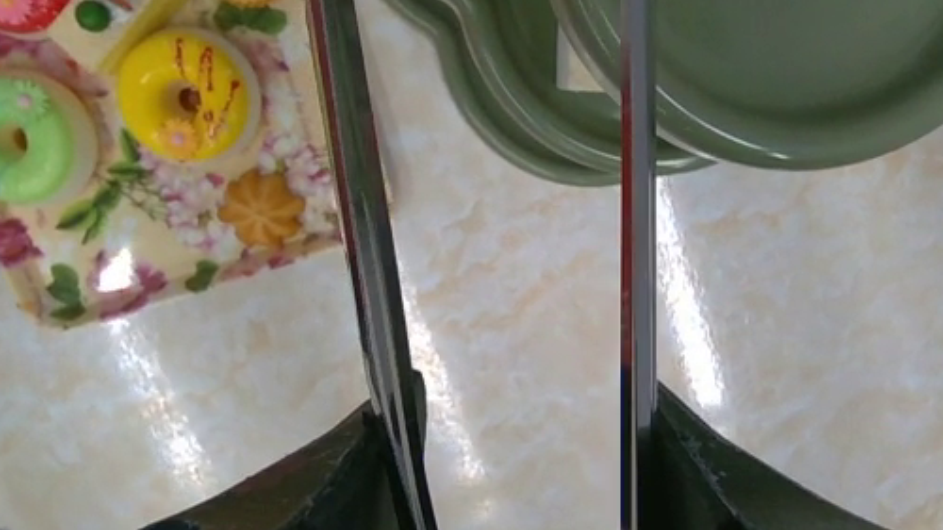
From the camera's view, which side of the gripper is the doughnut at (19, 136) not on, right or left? Right.
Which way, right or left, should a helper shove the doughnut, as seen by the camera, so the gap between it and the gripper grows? Left.
